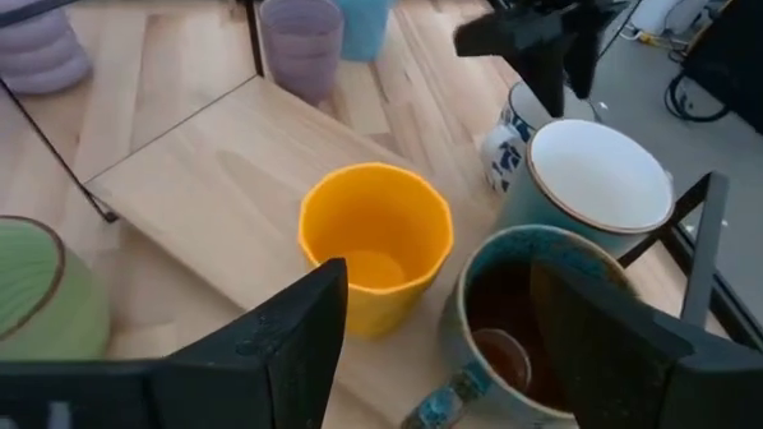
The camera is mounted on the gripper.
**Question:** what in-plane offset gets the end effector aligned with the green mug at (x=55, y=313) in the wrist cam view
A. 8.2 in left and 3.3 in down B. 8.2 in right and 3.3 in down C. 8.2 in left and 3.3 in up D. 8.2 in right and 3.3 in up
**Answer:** A.

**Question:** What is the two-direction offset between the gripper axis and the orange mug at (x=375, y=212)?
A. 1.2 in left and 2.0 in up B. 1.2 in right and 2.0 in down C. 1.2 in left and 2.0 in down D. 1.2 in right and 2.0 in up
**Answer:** C.

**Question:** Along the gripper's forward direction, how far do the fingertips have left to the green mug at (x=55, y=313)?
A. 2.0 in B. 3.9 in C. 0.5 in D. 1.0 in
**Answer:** B.

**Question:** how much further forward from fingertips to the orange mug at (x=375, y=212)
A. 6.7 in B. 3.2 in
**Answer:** A.

